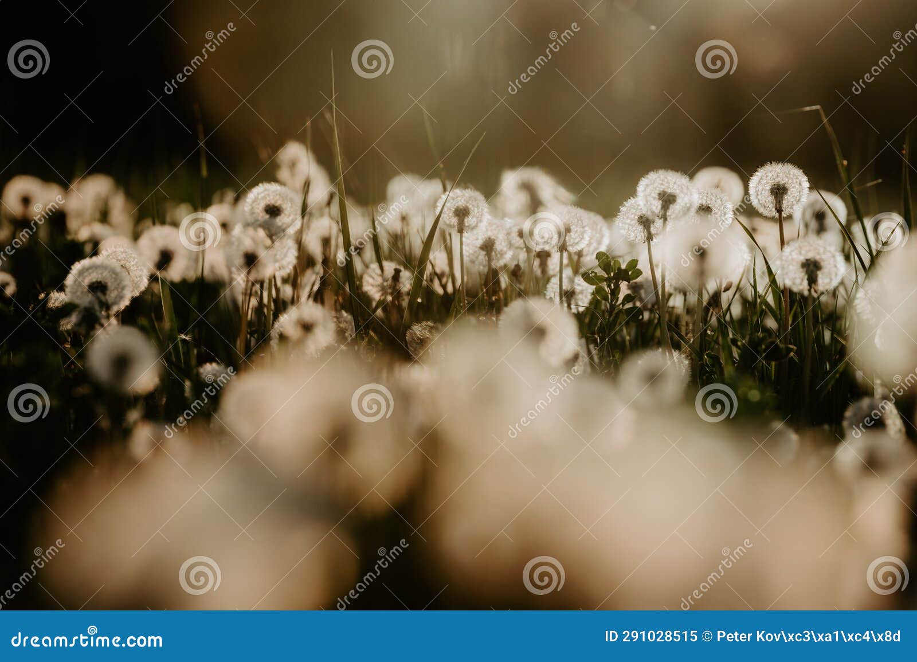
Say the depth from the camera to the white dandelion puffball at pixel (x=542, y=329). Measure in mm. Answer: 438 millimetres from the camera.
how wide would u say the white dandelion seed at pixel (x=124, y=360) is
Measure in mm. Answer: roughly 43 millimetres
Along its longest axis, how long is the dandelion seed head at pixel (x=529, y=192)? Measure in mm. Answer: Around 51 millimetres long.
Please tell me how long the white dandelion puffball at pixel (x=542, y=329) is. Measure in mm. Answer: I'd guess 46 millimetres.
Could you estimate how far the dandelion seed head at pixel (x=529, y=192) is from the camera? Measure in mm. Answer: About 555 millimetres from the camera.
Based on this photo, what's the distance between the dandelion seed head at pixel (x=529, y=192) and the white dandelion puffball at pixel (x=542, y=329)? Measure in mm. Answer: That's roughly 151 millimetres.
